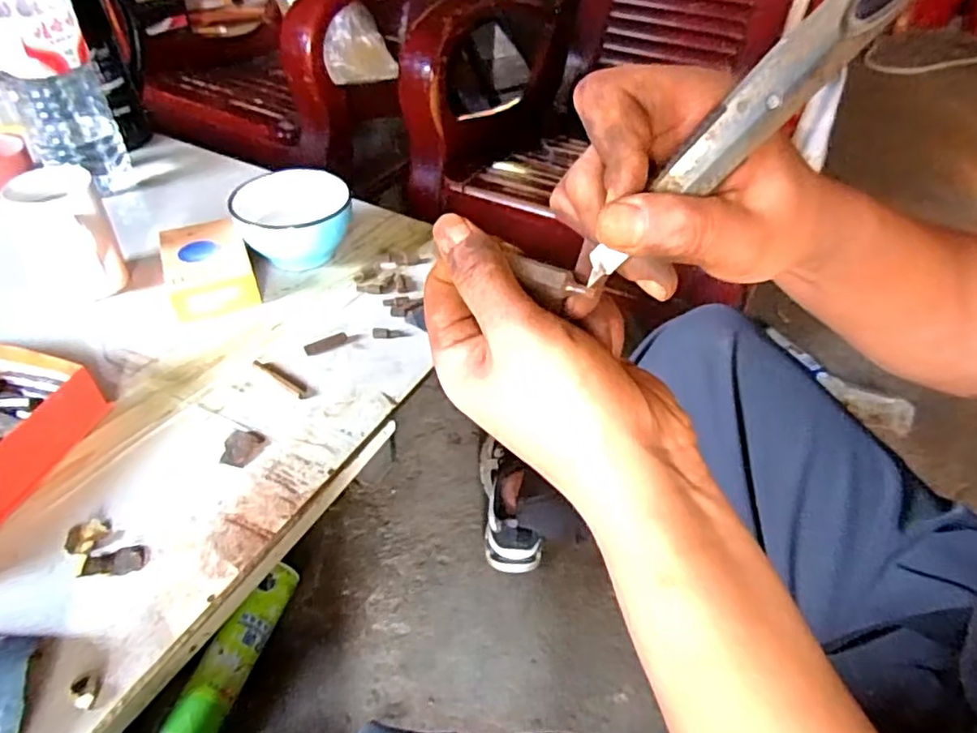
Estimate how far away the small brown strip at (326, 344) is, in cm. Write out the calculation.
Endpoints: (304, 352), (348, 336)
True size: about 4.9 cm
Size in pixels = sqrt((348 - 304)^2 + (352 - 336)^2) = 47 px
Focal length: about 620 px
Distance = focal length * true size / size in pixels = 620 * 4.9 / 47 = 64.6 cm
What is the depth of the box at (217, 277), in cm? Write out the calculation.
Endpoints: (195, 224), (220, 316)
True size: about 10.8 cm
Size in pixels = sqrt((220 - 195)^2 + (316 - 224)^2) = 95 px
Distance = focal length * true size / size in pixels = 620 * 10.8 / 95 = 70.5 cm
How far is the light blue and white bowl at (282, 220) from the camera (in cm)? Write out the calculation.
Endpoints: (227, 208), (352, 208)
True size: about 15.1 cm
Size in pixels = 352 - 227 = 125 px
Distance = focal length * true size / size in pixels = 620 * 15.1 / 125 = 74.9 cm
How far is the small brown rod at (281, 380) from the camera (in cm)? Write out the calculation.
Endpoints: (257, 360), (307, 396)
True size: about 6.2 cm
Size in pixels = sqrt((307 - 257)^2 + (396 - 360)^2) = 62 px
Distance = focal length * true size / size in pixels = 620 * 6.2 / 62 = 62.0 cm
